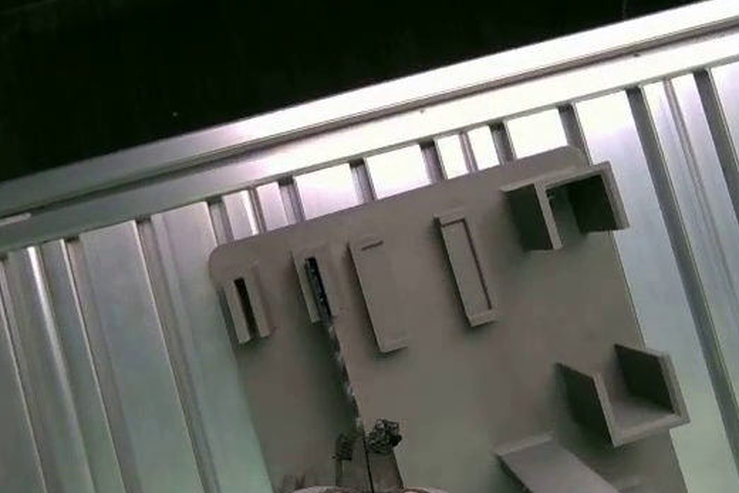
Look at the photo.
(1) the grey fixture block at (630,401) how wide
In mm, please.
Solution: I'd say 50 millimetres.
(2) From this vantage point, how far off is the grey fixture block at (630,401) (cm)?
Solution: Its depth is about 28 centimetres.
